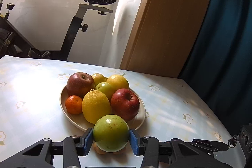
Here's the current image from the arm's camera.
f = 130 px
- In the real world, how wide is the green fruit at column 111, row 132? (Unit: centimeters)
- approx. 3.9 centimetres
